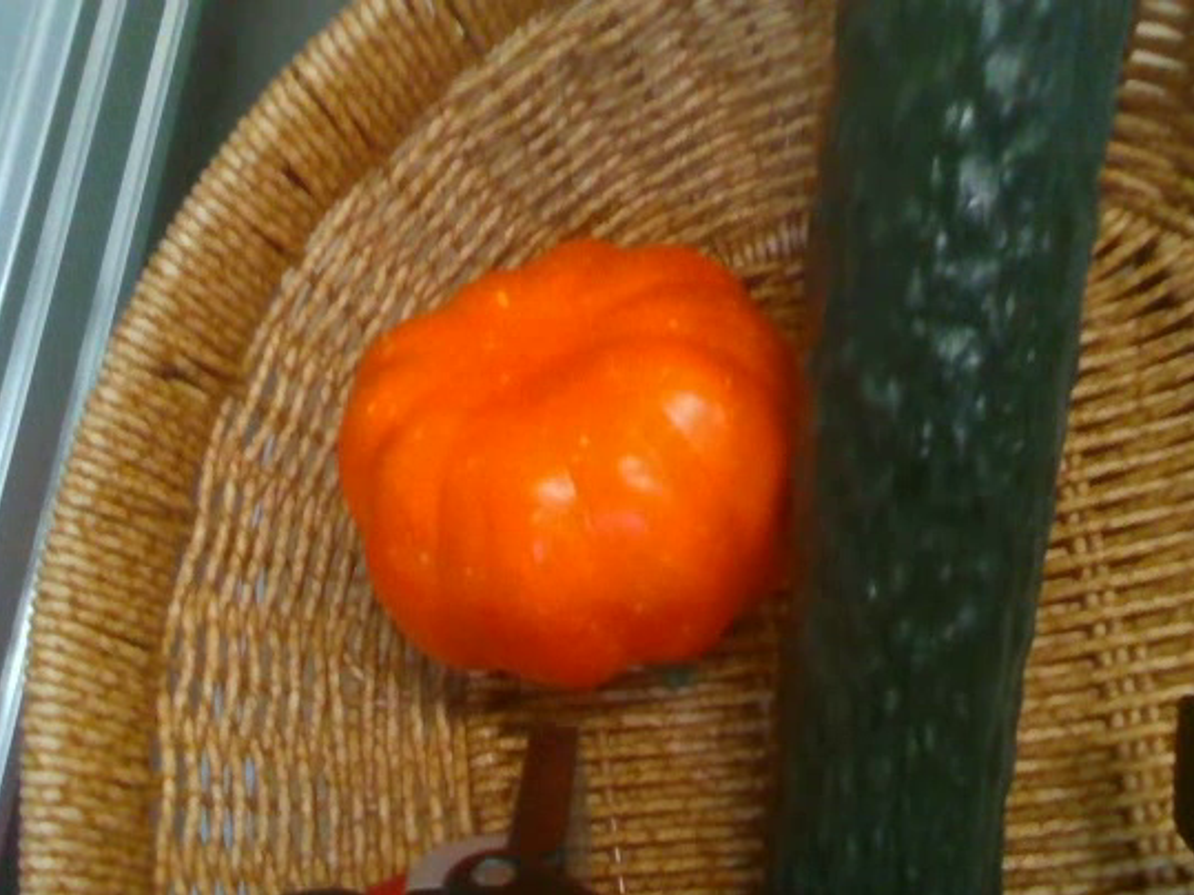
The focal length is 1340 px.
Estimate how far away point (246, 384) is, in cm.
24.4
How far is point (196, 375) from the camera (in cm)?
23.5
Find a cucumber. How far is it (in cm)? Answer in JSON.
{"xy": [973, 105], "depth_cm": 17.0}
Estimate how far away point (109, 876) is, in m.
0.212
